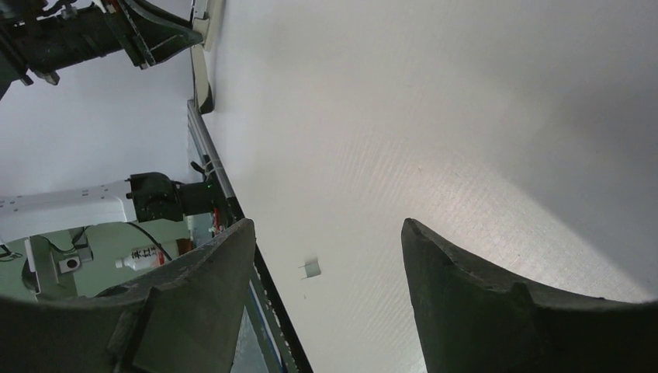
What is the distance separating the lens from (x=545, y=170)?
0.14 metres

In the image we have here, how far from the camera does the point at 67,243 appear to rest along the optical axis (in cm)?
93.7

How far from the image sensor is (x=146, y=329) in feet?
0.20

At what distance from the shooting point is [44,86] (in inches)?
26.33

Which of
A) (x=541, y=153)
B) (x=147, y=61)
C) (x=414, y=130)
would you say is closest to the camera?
(x=541, y=153)

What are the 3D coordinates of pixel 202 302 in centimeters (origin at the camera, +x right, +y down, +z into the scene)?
(-3.4, 3.0, 8.7)

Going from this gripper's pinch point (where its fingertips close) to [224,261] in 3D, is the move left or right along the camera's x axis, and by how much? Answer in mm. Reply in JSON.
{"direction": "left", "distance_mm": 31}

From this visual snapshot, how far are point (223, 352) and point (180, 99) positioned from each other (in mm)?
835

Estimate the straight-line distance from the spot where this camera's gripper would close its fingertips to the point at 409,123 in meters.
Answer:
0.09

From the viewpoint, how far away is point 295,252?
0.37 meters

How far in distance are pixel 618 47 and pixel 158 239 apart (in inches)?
48.66

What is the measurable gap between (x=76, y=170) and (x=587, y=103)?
99.2 centimetres

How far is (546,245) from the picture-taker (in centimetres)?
14.0

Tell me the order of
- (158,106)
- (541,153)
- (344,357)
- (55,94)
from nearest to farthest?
(541,153)
(344,357)
(55,94)
(158,106)

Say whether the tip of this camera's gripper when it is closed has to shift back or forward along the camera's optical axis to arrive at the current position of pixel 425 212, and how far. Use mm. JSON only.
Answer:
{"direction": "forward", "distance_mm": 48}

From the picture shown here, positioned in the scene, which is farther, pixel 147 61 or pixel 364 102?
pixel 147 61

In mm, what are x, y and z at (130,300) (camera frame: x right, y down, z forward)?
(-39, 22, 64)

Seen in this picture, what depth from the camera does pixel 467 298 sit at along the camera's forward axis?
0.08 metres

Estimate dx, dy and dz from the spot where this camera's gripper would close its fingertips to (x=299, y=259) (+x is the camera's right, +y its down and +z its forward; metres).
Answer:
(-0.033, 0.062, 0.216)

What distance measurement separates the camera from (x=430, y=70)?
181 mm

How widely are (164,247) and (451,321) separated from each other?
1200 mm

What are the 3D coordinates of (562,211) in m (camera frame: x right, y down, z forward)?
(0.093, 0.010, 0.133)

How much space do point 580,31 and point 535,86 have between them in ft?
0.07

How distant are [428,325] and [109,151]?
3.035ft

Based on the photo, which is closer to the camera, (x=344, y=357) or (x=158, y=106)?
(x=344, y=357)

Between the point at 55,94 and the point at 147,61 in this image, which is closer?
the point at 147,61

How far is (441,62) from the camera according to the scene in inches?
6.88
